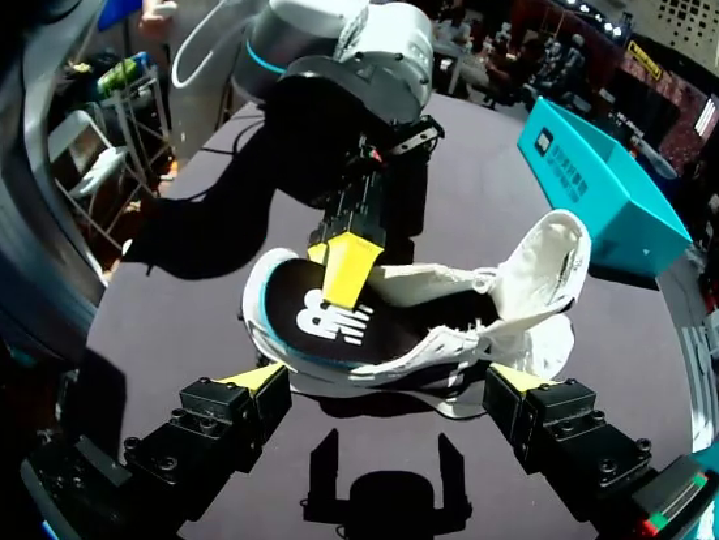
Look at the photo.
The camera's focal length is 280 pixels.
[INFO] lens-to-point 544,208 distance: 15.6 inches.
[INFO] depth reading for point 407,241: 12.4 inches.
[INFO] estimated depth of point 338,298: 6.0 inches.
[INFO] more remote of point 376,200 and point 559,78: Point 559,78.
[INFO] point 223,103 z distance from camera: 27.7 inches.
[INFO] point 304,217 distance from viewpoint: 12.7 inches.
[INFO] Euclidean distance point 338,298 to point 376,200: 2.4 inches.
